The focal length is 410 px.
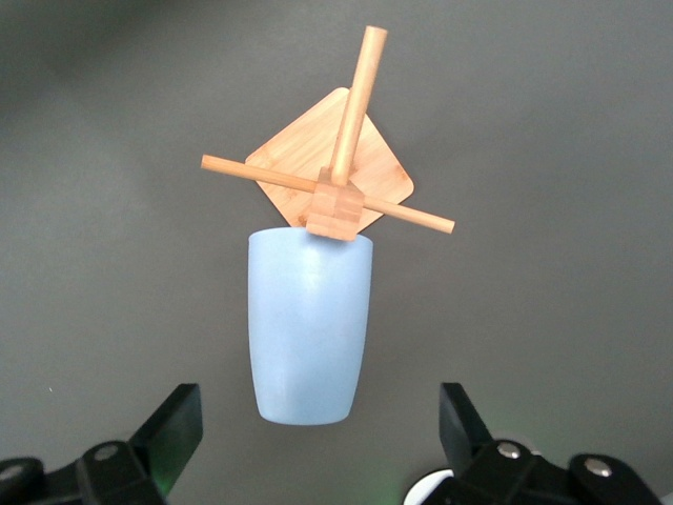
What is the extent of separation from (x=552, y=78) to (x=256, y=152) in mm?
388

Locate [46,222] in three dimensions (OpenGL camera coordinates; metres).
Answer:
(-0.383, 0.041, -0.527)

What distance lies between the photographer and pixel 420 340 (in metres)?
0.585

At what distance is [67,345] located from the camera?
566mm

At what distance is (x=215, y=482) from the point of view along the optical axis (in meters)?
0.624

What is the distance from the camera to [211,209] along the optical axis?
0.533 metres

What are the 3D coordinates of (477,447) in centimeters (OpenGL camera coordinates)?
(3.8, -5.4, -11.2)

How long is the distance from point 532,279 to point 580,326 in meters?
0.109

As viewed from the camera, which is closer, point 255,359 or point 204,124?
point 255,359

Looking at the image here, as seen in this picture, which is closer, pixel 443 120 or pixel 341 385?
pixel 341 385

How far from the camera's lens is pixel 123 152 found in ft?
1.679

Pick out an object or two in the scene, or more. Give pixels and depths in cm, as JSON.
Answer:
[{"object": "cup", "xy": [310, 326], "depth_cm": 22.1}]

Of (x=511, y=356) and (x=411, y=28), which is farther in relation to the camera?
(x=511, y=356)

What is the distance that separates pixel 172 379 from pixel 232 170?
0.418 metres

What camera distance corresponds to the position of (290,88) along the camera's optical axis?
504 millimetres

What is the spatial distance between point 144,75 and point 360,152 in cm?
28.0

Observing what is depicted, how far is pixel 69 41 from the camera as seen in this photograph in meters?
0.482

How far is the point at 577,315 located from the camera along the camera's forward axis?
1.922ft
